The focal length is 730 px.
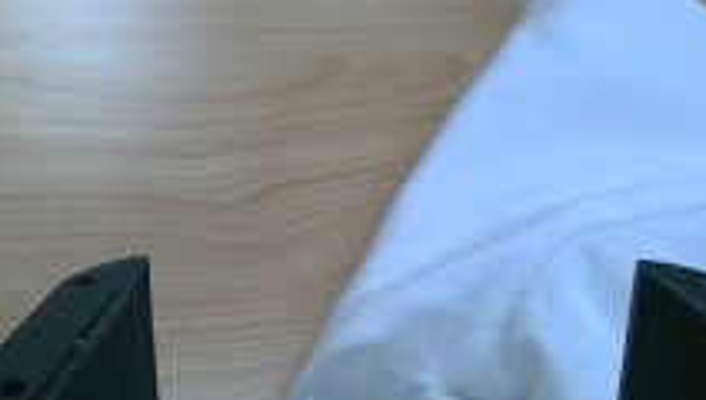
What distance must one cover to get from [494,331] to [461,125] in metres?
0.071

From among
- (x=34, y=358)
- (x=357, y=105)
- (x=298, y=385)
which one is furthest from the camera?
(x=357, y=105)

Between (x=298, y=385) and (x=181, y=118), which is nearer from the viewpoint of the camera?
(x=298, y=385)

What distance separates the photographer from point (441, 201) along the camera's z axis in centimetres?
16.8

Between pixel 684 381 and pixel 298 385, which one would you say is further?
pixel 298 385

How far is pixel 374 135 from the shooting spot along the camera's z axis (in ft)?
0.638

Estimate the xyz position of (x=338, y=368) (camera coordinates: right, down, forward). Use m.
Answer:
(-0.003, 0.028, 0.120)

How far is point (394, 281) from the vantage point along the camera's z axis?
0.477 ft

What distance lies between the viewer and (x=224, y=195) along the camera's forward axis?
0.538ft

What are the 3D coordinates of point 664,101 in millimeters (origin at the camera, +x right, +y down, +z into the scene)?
(89, -28, 213)

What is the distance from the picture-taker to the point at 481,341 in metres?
0.134

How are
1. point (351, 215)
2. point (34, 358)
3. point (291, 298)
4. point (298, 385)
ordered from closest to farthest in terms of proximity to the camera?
point (34, 358) < point (298, 385) < point (291, 298) < point (351, 215)

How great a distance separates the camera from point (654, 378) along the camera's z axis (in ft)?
0.280

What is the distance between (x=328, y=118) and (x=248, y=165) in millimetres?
31

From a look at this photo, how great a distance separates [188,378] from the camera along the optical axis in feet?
0.431

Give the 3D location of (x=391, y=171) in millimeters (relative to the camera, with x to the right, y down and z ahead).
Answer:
(10, -7, 187)

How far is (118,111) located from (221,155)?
0.026 metres

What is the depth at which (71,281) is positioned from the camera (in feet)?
0.289

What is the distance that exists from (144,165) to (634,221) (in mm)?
115

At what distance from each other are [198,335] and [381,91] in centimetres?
9.7

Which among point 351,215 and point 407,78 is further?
point 407,78

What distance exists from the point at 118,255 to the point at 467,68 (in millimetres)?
130

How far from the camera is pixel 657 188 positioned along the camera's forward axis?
0.611 ft
